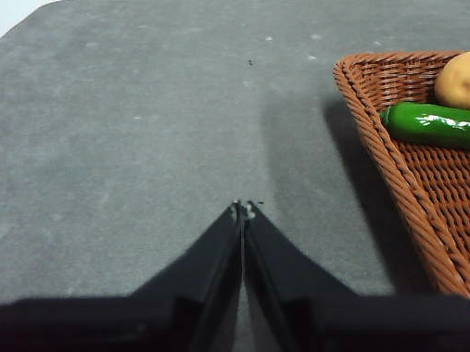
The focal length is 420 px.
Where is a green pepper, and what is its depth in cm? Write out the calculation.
Pixel: (430, 124)
Endpoints: (454, 147), (462, 109)
Span in the image = √((462 − 454)² + (147 − 109)²) = 39 px
Physical span ≈ 3.0 cm
Distance = focal length × physical span / span in the image = 420 × 3.0 / 39 = 32.3 cm
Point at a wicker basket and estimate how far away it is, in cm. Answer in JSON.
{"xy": [463, 201], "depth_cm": 28.9}
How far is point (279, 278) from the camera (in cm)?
8.5
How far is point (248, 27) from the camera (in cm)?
62.3
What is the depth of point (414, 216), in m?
0.210
